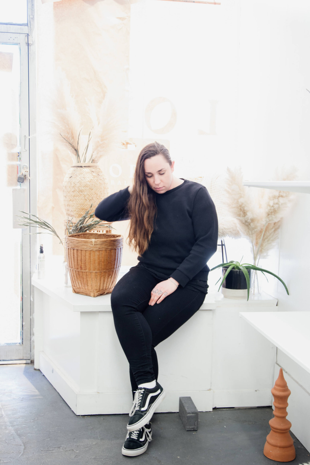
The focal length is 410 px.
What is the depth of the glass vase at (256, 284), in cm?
220.1
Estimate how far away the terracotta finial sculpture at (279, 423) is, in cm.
168.0
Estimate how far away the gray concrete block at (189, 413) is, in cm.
186.8
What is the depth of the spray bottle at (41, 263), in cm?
244.9
